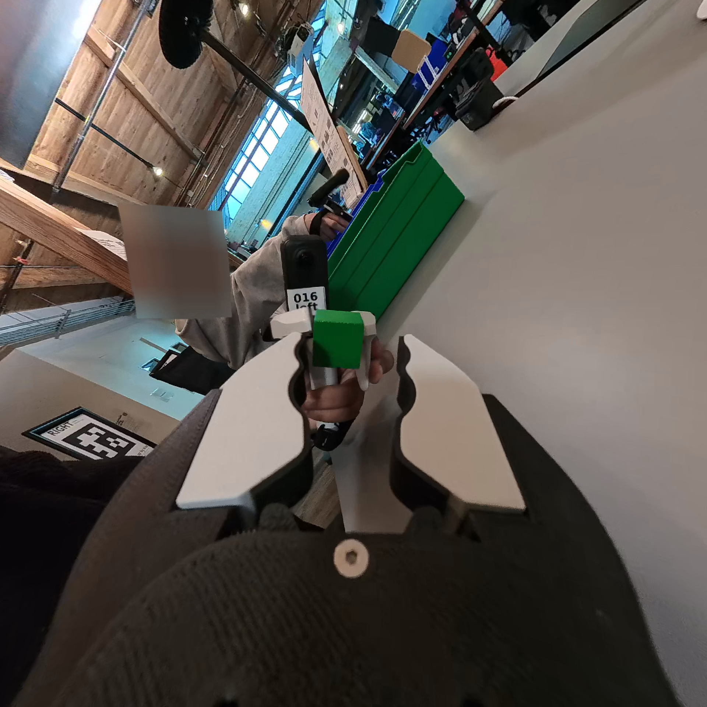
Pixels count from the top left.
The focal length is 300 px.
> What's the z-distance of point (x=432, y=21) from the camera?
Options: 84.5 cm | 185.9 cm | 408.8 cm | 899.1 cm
408.8 cm
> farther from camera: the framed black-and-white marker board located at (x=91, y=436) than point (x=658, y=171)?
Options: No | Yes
Yes
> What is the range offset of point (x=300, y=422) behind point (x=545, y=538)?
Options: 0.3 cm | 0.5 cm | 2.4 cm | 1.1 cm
2.4 cm
